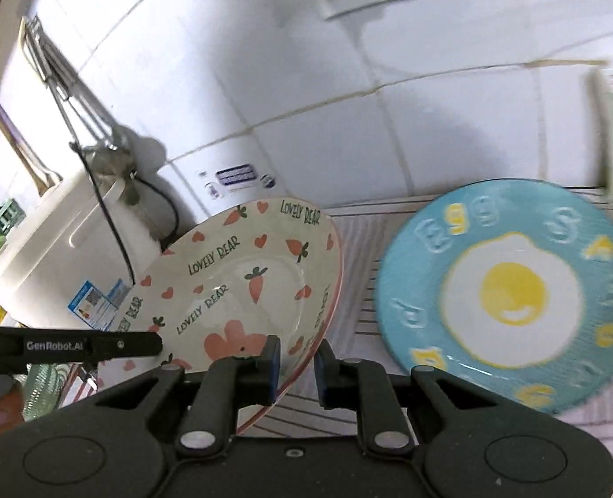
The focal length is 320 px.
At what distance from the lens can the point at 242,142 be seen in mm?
350

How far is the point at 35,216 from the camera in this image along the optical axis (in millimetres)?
306

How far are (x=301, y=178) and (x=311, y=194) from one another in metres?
0.024

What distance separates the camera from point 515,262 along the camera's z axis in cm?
20.7

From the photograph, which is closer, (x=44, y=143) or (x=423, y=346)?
(x=423, y=346)

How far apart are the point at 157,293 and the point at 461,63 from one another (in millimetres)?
299

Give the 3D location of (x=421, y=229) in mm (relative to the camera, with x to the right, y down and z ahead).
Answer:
(90, -16, 245)

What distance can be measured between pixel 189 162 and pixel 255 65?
0.173 meters

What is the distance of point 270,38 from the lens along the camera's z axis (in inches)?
9.79

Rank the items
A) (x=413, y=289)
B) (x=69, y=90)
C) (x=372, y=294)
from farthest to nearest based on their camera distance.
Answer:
(x=69, y=90) → (x=372, y=294) → (x=413, y=289)

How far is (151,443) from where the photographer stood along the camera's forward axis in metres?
0.049

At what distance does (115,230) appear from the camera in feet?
1.206

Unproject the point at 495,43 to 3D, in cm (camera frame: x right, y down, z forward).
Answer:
(14.8, -16.4, 18.7)

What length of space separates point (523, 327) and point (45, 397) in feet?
1.891

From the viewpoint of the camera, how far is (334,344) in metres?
0.236

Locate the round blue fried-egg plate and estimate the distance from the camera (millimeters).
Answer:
(515, 297), 190 millimeters

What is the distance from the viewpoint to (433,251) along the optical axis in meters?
0.236

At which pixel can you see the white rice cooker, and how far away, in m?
[66, 253], 0.311 m

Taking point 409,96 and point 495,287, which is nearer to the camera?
point 495,287
